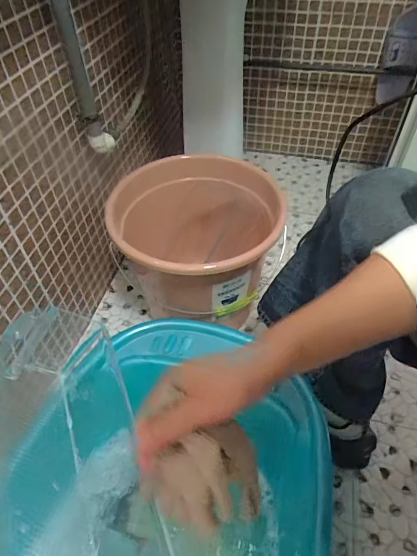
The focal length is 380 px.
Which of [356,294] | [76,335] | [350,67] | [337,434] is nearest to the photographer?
[356,294]

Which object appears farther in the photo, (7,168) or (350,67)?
(350,67)

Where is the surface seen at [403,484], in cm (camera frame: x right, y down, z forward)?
(34.2, 36.2, 67.3)

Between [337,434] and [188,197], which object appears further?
[188,197]

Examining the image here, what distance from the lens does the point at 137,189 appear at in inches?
35.02

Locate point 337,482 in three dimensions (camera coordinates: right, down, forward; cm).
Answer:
(23.0, 36.5, 68.5)

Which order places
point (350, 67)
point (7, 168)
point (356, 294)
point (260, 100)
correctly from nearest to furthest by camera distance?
point (356, 294)
point (7, 168)
point (350, 67)
point (260, 100)

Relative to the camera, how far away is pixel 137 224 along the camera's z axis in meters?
0.965

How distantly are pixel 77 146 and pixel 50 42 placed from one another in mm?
175

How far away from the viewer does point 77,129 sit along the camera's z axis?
2.404 ft

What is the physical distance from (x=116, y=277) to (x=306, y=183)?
699 millimetres

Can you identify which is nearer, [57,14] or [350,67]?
[57,14]

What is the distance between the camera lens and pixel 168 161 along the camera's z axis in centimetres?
85.0

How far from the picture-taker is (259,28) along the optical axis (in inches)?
47.67

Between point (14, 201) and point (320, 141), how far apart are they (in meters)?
1.071

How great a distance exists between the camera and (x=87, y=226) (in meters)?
0.839

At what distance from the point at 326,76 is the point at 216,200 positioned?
64.7 cm

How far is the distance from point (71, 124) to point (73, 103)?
37mm

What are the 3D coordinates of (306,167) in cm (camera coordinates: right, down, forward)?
(34.3, -38.9, 134.7)

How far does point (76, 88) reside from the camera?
0.700 meters

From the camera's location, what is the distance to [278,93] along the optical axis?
4.170 feet

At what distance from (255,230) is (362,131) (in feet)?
2.333

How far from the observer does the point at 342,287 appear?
0.320 meters
